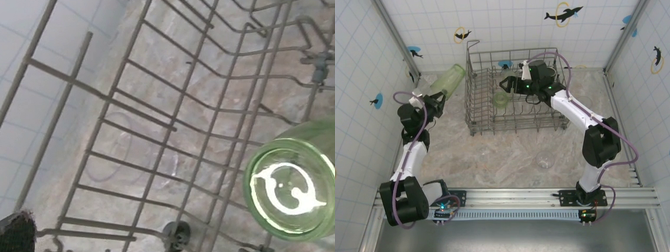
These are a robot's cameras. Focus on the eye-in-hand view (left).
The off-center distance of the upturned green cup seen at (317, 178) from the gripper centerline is 2.8 inches to the right.
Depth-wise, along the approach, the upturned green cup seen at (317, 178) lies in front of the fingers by 3.6 inches.
